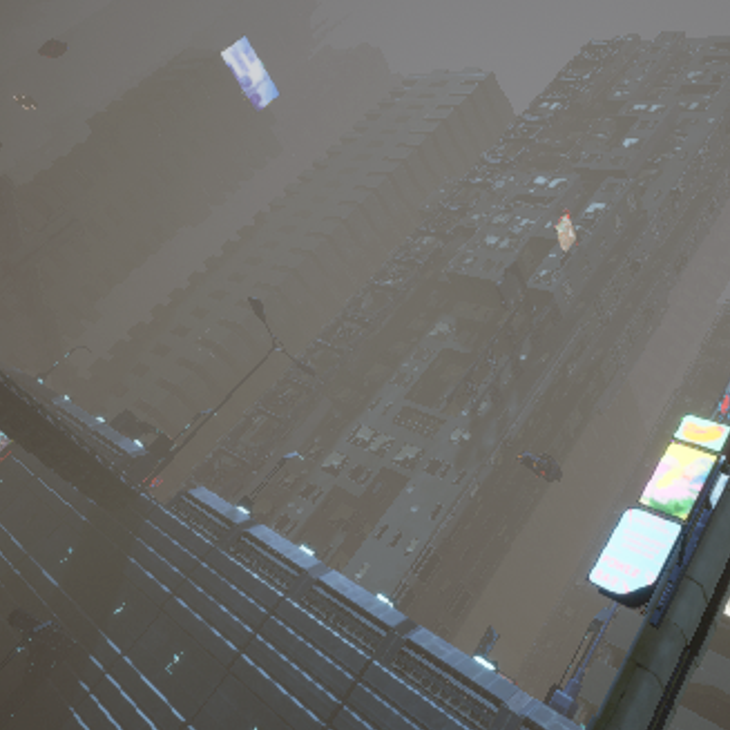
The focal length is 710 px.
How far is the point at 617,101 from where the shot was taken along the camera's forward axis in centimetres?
7367

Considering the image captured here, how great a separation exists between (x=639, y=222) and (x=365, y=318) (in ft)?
87.2

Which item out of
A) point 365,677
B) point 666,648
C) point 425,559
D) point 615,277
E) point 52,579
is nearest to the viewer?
point 666,648

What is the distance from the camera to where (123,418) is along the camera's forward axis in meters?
55.9

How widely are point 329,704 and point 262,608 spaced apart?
629 centimetres

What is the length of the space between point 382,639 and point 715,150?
60252 millimetres

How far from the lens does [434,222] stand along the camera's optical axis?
73080 millimetres

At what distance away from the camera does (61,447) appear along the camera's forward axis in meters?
41.4

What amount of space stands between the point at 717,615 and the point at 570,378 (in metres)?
48.3

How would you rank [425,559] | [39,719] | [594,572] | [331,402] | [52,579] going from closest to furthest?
1. [594,572]
2. [39,719]
3. [52,579]
4. [425,559]
5. [331,402]

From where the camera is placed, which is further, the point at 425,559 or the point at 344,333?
the point at 344,333

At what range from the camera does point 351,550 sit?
5629cm

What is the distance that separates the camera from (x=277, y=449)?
61.3m

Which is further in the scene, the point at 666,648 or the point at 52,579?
the point at 52,579

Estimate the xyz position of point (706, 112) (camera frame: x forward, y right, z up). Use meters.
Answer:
(67.28, 35.19, 25.96)

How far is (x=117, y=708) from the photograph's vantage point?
3451cm

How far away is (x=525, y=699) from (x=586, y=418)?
37689 mm

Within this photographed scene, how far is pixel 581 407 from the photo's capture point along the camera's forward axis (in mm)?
60022

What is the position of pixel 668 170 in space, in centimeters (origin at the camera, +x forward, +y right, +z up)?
(6395, 2936, 1873)

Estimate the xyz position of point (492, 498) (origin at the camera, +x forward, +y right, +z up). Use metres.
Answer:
(56.70, 10.51, -10.58)

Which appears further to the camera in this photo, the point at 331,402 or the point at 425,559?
the point at 331,402

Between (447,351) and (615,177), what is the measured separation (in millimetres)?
24472

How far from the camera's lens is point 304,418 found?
62378mm
